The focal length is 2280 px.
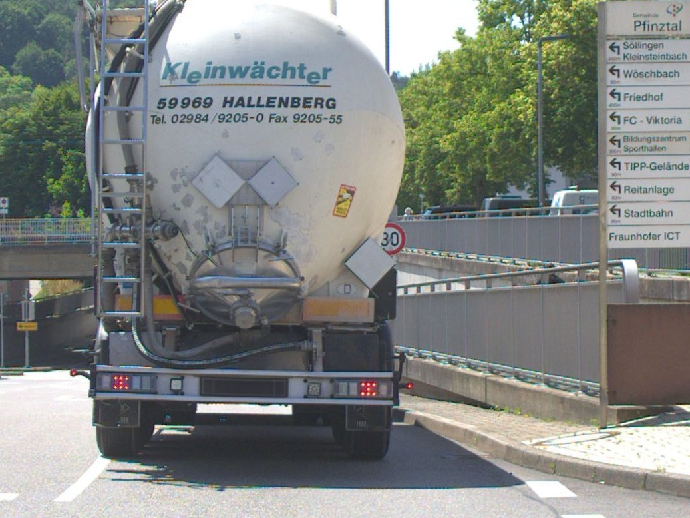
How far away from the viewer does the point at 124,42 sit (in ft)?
56.6

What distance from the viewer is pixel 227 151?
55.7 ft

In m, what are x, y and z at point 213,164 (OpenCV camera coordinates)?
(-0.98, -0.70, 16.97)

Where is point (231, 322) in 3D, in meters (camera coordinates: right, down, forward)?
(-0.88, 0.49, 17.52)

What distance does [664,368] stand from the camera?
786 inches

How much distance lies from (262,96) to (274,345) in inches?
75.2

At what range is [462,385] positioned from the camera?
34.7m

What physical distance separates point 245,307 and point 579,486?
279 centimetres

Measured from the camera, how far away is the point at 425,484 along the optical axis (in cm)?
1716

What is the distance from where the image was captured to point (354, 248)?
17340 mm

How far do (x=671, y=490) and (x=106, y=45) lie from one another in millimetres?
5322

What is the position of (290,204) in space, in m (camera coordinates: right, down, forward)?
(-0.40, -0.40, 16.89)

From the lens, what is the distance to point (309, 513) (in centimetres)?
1462

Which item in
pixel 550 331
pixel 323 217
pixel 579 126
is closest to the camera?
pixel 323 217

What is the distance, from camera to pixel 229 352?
673 inches

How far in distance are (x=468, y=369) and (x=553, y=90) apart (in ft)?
74.0

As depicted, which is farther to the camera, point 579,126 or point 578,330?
point 579,126

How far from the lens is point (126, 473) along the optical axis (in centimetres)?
1804

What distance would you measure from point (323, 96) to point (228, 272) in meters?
1.49

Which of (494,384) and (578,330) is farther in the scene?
(494,384)

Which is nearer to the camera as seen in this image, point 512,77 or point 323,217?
point 323,217

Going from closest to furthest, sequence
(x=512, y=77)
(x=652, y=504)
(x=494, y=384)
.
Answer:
(x=652, y=504) < (x=494, y=384) < (x=512, y=77)

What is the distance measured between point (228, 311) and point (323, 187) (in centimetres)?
122
